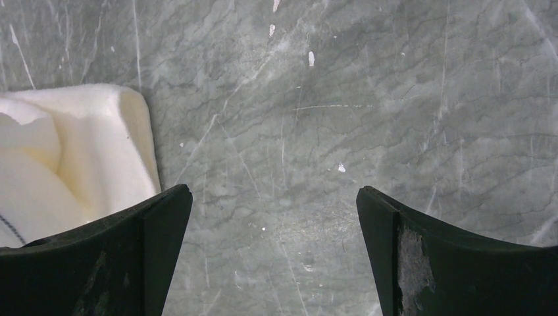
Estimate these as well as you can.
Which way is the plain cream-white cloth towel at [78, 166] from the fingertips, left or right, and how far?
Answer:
0.209 meters to the left.
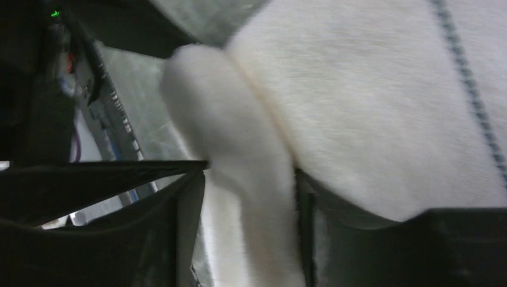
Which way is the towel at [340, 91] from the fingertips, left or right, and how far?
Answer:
0.038 meters to the right.
